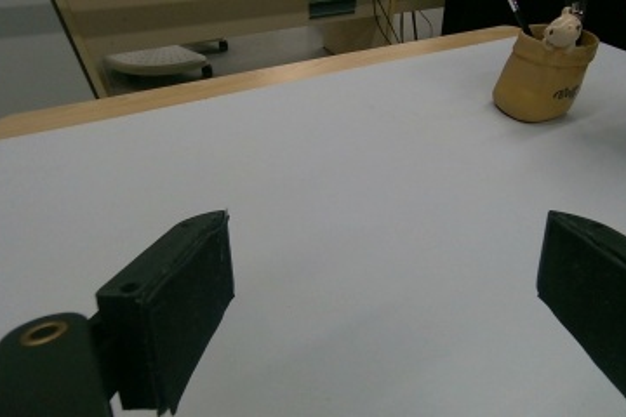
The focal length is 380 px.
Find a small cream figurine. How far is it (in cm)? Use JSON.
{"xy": [562, 32], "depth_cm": 32.6}
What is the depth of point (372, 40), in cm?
175.4
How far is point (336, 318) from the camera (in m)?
0.216
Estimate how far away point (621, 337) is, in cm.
7.5
